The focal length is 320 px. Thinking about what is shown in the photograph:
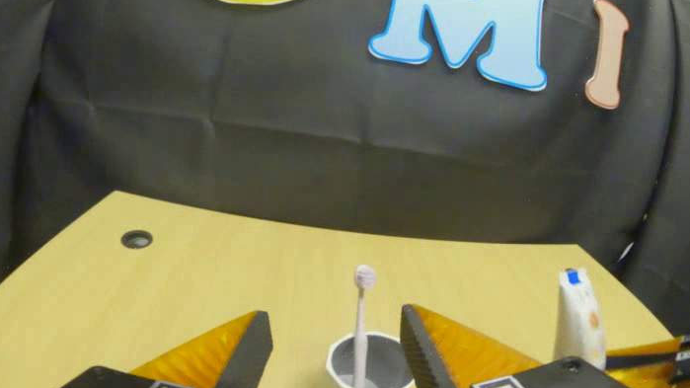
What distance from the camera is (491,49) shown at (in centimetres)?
53.6

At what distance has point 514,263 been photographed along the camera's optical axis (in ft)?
1.82

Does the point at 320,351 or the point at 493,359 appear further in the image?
the point at 320,351

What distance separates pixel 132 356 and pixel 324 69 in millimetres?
587

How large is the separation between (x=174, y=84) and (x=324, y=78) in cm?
30.7

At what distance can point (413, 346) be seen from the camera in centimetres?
11.8

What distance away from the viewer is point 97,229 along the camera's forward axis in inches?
16.71

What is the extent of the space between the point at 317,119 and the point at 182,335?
1.532 feet

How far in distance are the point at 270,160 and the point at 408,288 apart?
0.37 metres

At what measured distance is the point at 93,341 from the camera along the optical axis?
235 millimetres

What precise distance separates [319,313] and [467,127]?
1.575ft

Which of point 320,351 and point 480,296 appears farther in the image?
point 480,296

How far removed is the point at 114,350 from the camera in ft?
0.78

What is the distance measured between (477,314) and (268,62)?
602 mm

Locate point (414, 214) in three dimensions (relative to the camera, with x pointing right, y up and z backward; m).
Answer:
(0.150, -0.052, -0.670)

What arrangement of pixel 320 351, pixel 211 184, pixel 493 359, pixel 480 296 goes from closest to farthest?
1. pixel 493 359
2. pixel 320 351
3. pixel 480 296
4. pixel 211 184

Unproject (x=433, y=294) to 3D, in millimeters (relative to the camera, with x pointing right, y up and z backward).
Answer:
(137, -177, -450)

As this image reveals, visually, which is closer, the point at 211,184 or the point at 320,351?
the point at 320,351

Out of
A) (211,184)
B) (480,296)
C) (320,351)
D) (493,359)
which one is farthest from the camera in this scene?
(211,184)

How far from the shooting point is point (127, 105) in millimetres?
542

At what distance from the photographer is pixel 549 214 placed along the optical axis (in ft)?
2.24

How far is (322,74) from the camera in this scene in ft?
1.78

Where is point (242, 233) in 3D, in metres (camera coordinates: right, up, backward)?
(-0.178, -0.081, -0.527)
